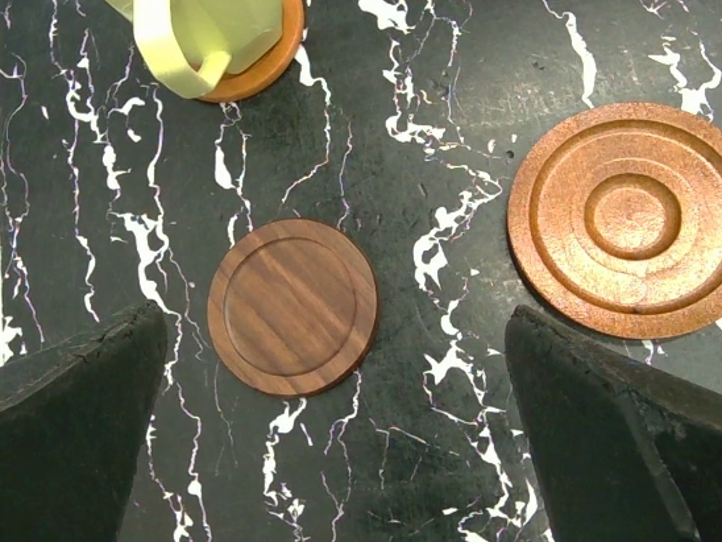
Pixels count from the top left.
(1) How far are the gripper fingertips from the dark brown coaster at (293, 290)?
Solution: 13.9 cm
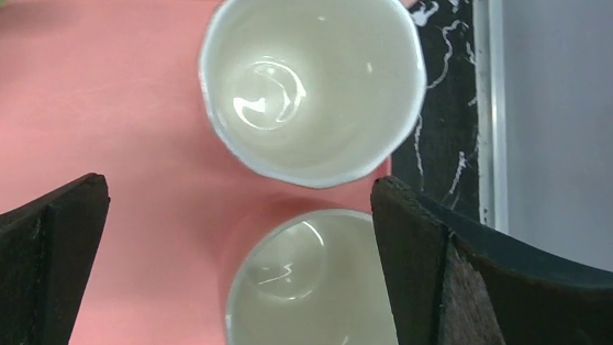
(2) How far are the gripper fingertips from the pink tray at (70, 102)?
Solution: 15.3 cm
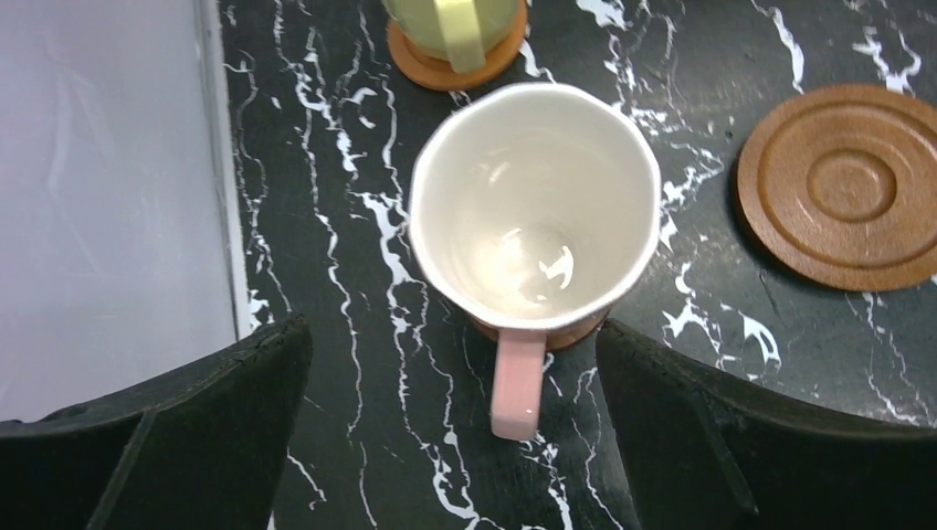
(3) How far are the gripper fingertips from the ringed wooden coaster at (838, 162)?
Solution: 23.3 cm
